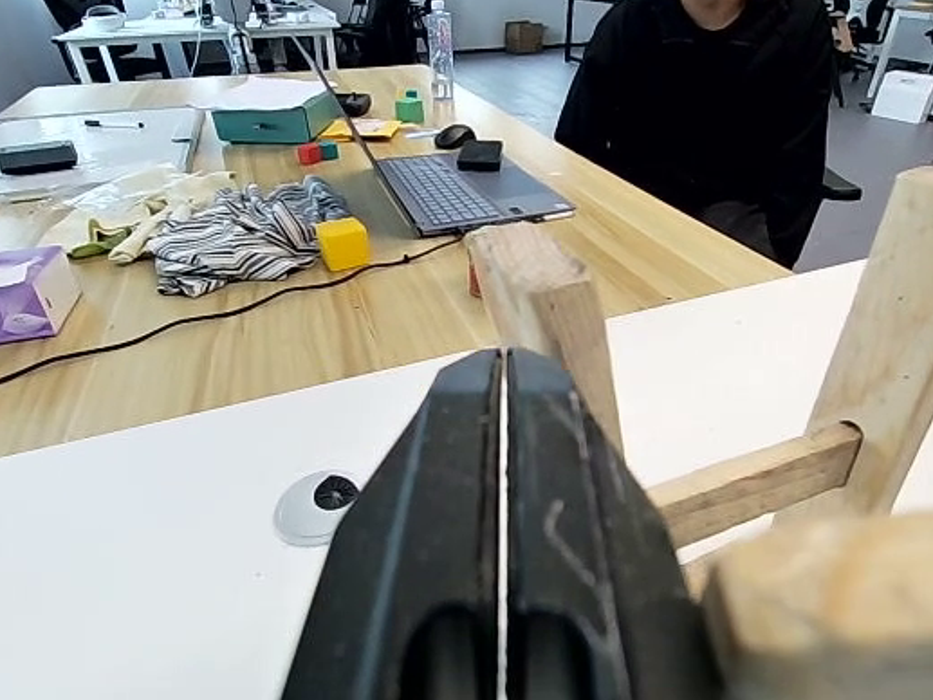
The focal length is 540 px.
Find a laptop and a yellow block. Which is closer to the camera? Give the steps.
Laptop: at (444, 197), depth ≈ 81.2 cm
Yellow block: at (343, 242), depth ≈ 63.7 cm
Depths: 63.7 < 81.2
Answer: yellow block
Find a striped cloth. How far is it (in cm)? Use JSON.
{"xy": [251, 237], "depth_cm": 64.7}
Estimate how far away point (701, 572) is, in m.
0.06
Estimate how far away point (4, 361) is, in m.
0.51
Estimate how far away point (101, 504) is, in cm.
36.6
